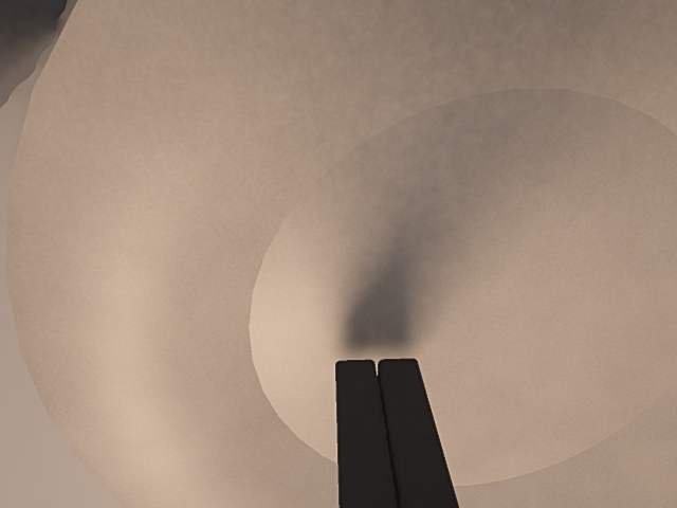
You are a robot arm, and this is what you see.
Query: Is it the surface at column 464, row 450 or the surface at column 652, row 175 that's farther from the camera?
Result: The surface at column 464, row 450.
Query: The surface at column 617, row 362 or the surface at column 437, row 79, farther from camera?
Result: The surface at column 617, row 362.
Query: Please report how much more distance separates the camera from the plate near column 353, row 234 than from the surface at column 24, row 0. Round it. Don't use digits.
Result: Three centimetres.
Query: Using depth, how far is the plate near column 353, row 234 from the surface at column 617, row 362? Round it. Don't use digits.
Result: Nine centimetres.
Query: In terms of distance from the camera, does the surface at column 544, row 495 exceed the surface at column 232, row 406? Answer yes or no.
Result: Yes.
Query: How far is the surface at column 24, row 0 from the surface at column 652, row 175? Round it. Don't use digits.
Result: Twelve centimetres.
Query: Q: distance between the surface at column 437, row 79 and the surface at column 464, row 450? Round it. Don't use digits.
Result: Eleven centimetres.
